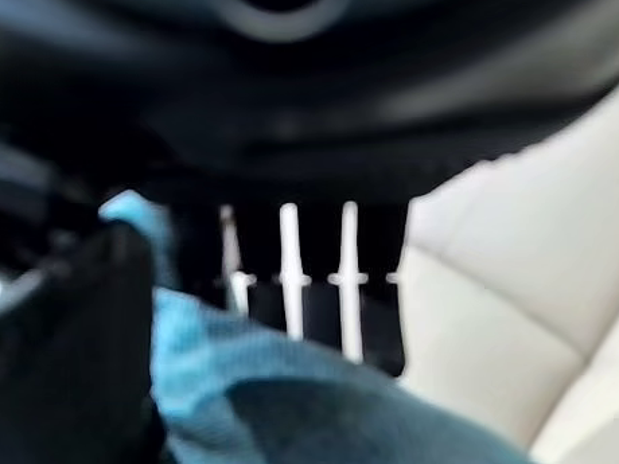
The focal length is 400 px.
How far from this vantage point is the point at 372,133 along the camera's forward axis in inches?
2.49

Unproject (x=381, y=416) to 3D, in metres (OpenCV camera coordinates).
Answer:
(0.016, 0.041, 0.087)

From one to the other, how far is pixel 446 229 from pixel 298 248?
1.044 feet

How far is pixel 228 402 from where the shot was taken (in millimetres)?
86

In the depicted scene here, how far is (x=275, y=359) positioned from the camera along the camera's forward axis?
95 millimetres

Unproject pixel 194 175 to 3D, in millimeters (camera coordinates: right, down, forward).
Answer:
(-20, -10, 73)

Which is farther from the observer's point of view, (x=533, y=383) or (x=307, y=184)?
(x=533, y=383)

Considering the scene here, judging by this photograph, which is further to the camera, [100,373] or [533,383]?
[533,383]

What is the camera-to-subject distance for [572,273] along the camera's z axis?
377mm

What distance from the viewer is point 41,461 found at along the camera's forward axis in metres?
0.058

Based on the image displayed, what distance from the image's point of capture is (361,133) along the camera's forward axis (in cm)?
6.3

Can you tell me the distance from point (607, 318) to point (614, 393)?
7.2 centimetres

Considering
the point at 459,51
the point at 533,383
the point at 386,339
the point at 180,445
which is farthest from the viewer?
the point at 533,383

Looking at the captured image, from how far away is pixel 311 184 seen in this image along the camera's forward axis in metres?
0.081

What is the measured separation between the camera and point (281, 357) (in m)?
0.096

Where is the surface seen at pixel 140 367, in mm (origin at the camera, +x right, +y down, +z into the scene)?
(-29, 24, 68)

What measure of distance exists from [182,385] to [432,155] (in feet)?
0.239

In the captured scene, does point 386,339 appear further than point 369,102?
Yes

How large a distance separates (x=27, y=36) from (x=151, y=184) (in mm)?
32

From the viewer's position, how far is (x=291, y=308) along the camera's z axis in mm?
135

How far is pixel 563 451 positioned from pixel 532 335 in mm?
99

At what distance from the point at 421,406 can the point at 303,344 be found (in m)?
0.033

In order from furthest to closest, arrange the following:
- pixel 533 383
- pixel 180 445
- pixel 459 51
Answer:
pixel 533 383 > pixel 180 445 > pixel 459 51
